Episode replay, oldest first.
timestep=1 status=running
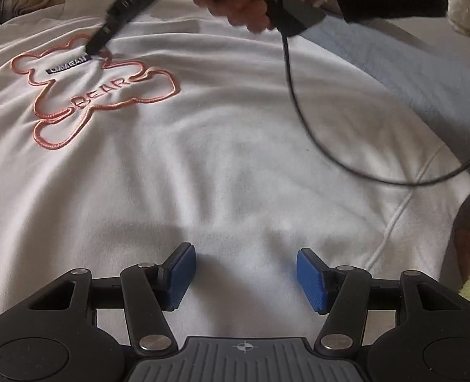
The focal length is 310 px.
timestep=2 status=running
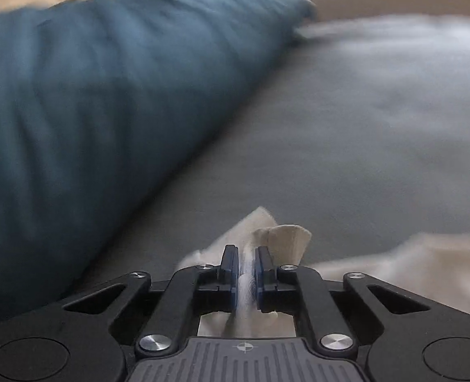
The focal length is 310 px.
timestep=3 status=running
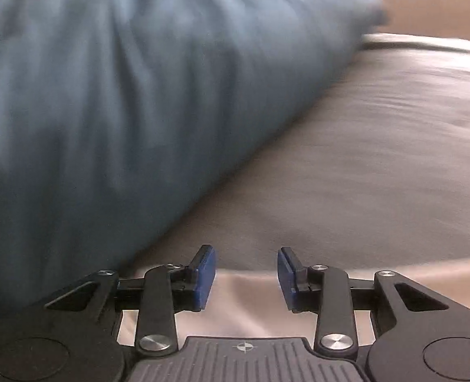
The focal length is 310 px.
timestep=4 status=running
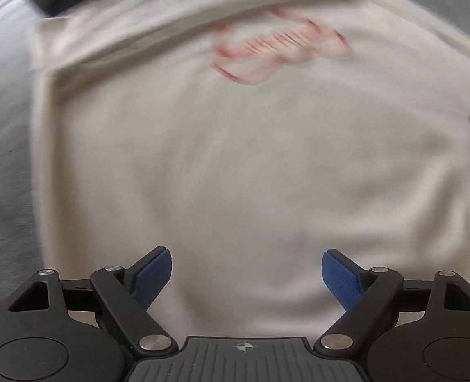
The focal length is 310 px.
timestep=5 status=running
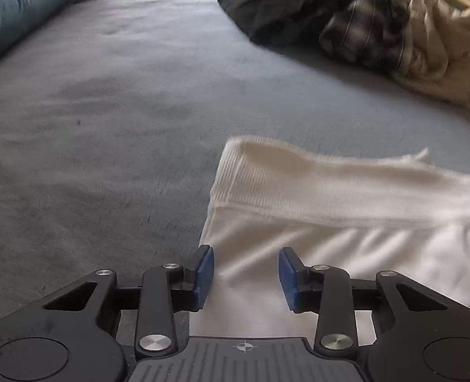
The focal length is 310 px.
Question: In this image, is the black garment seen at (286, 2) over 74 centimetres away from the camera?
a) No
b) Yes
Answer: a

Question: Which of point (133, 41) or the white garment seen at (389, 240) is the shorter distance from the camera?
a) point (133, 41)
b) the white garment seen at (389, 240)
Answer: b

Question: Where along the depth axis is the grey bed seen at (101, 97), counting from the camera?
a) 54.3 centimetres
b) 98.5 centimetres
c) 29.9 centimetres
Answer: c

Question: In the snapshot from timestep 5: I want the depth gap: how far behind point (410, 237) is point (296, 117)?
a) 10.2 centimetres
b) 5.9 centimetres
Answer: a

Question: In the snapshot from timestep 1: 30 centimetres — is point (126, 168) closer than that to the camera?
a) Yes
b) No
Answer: a

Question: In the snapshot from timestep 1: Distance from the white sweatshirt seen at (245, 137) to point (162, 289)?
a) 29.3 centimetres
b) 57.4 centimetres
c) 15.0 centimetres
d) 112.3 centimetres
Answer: c

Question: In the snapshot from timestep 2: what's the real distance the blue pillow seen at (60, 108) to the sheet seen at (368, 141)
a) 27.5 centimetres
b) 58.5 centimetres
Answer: a

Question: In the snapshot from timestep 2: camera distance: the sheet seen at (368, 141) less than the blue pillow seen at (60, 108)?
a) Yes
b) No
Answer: b

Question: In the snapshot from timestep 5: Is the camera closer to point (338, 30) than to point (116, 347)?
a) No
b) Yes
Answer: a

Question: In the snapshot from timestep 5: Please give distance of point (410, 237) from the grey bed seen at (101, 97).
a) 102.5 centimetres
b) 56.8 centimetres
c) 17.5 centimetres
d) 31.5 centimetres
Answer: d

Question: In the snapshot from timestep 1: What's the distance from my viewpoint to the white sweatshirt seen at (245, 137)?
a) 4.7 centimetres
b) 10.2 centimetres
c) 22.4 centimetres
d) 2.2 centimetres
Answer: c

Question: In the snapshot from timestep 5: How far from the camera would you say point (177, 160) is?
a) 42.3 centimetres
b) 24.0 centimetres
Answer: b

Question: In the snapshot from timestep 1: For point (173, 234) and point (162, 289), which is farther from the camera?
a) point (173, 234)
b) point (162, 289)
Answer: a

